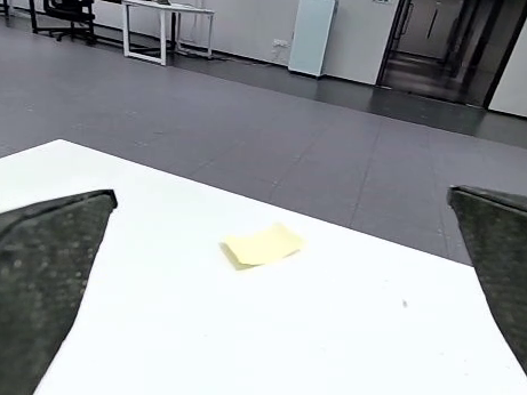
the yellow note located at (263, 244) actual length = 0.093 m.
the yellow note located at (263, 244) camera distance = 0.409 m.
